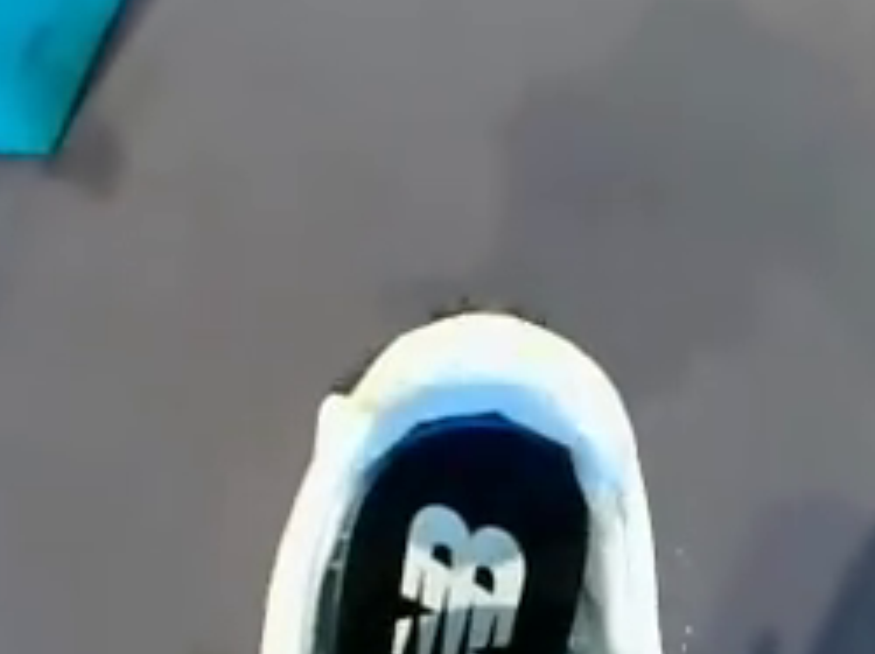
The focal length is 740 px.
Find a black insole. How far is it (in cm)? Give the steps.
Location: (470, 533)
Edge pixels: (351, 540), (578, 587)
Size in pixels = √((578 - 351)² + (587 - 540)²) = 232 px
Physical size ≈ 5.3 cm
Depth = focal length · physical size / size in pixels = 740 · 5.3 / 232 = 16.9 cm
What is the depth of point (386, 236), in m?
0.26
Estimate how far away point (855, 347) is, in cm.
25.0
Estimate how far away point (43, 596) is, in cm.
23.5
